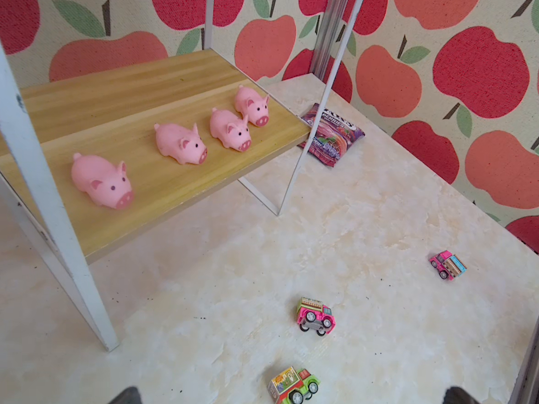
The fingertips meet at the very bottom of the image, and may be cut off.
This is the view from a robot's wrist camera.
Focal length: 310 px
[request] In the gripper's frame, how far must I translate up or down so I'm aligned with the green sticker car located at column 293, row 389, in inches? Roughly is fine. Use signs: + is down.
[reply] 8
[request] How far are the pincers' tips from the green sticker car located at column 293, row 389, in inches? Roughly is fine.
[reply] 11
